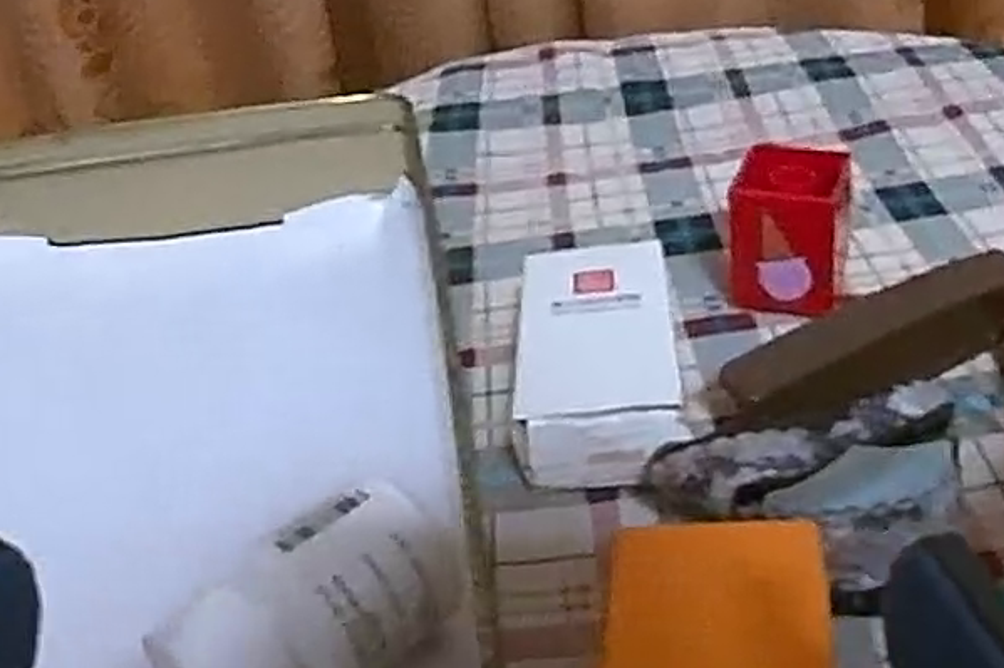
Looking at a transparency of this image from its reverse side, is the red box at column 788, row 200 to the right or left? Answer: left
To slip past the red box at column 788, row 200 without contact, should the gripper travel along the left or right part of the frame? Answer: left
